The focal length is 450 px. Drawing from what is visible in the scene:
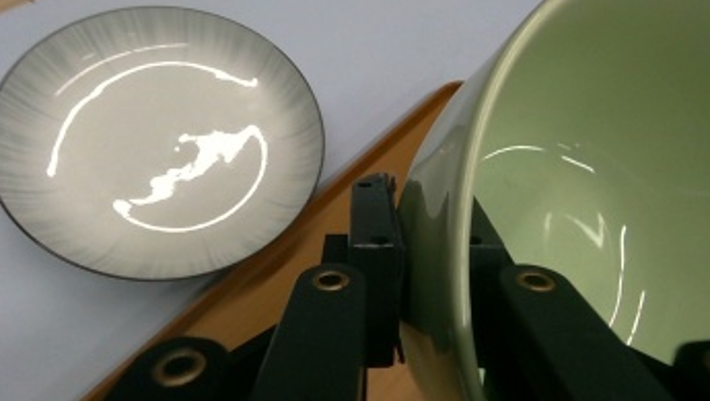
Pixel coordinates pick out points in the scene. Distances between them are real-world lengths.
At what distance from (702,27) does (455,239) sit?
101 mm

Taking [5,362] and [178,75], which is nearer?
[5,362]

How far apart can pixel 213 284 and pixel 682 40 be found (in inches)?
9.51

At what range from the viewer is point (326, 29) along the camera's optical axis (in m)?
0.35

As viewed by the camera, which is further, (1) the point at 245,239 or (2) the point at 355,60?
(2) the point at 355,60

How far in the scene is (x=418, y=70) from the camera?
36.3 cm

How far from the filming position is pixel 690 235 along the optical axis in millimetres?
162

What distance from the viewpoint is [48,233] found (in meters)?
0.23

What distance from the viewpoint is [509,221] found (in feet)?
0.53

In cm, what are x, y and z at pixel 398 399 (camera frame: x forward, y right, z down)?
(26.3, 2.5, 11.6)

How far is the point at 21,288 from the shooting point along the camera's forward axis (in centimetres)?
23.6

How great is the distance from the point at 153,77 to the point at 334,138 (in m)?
0.13

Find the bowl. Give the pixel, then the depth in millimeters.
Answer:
[634, 167], 166 millimeters

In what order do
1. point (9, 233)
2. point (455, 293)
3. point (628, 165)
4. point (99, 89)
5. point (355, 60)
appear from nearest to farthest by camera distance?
point (455, 293), point (628, 165), point (9, 233), point (99, 89), point (355, 60)

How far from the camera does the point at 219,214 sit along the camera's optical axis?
0.27 meters

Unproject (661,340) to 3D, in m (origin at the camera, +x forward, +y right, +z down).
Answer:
(0.159, 0.110, 0.050)

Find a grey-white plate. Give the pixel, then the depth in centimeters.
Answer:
[153, 136], 27.9 centimeters

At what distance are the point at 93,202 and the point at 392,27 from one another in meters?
0.26

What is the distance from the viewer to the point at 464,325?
0.229 feet
